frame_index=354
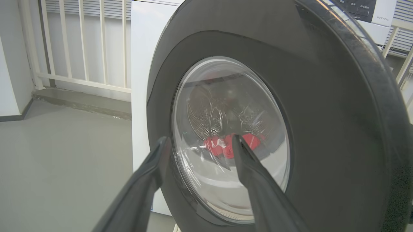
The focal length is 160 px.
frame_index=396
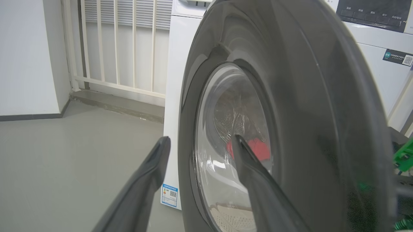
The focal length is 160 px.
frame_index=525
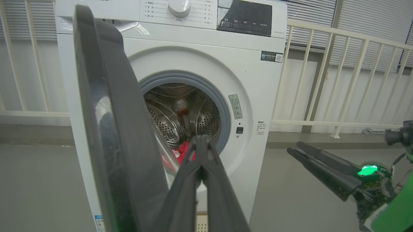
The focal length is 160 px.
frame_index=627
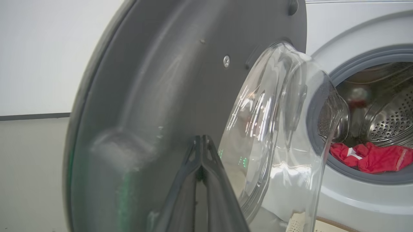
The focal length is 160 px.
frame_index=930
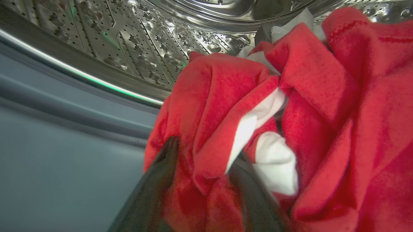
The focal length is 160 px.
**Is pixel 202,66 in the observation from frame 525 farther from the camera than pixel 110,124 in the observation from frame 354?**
No

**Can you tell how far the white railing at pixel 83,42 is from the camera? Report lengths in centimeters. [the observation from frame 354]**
Approx. 117.0 centimetres

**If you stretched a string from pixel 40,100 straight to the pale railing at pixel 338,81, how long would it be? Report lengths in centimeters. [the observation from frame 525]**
Approx. 244.9 centimetres

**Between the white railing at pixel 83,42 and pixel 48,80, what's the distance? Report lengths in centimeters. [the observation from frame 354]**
Approx. 58.5 centimetres

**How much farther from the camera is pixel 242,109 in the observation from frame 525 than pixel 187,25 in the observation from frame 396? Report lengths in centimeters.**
7.8 centimetres

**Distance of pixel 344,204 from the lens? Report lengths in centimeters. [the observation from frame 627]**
Approx. 41.9 centimetres

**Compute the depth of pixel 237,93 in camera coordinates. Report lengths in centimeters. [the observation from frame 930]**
Approx. 8.3 centimetres

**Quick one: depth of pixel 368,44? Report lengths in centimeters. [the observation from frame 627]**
Approx. 31.1 centimetres

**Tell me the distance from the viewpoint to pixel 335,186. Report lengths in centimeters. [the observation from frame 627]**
Approx. 43.4 centimetres

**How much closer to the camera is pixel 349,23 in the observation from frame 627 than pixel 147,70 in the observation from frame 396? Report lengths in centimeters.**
104.1 centimetres

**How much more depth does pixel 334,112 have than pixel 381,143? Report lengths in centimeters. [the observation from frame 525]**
Approx. 25.2 centimetres

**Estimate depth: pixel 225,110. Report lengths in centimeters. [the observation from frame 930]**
Approx. 8.2 centimetres

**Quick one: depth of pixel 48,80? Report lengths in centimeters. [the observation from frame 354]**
Approx. 136.9 centimetres

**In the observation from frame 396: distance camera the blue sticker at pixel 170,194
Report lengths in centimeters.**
Approx. 60.1 centimetres

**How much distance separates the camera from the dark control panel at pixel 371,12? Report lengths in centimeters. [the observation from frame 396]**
Approx. 31.2 centimetres

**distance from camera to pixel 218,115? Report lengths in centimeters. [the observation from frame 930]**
Approx. 8.3 centimetres

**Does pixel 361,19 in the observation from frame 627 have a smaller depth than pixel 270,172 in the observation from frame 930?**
No

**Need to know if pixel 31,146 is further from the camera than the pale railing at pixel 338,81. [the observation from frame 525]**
No

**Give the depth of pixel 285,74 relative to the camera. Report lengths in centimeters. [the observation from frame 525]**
Approx. 137.5 centimetres

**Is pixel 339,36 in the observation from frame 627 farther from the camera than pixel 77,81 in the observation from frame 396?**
No

